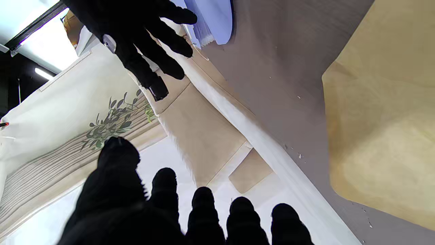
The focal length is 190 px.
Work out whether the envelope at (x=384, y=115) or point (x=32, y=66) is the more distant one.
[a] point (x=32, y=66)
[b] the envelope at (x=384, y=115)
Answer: a
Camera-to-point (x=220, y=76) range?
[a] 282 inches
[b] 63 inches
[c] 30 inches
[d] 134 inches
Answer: c
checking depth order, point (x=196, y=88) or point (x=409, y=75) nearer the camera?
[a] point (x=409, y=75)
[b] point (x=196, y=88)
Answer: a
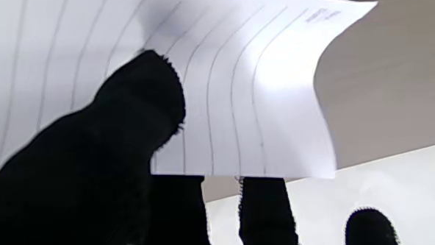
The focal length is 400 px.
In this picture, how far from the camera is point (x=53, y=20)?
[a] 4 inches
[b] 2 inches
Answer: a
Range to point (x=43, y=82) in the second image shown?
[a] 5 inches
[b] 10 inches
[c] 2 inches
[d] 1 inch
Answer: a
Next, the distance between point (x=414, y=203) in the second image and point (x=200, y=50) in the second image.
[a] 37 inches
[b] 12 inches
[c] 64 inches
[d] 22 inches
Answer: b
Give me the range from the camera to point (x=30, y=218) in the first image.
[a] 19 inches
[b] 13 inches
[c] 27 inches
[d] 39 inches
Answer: c
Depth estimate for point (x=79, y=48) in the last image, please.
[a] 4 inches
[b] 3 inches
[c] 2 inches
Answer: a
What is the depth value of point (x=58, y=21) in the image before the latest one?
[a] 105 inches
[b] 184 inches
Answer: a
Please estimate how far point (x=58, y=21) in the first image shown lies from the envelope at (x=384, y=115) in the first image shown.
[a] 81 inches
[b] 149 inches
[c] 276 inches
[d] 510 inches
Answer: b
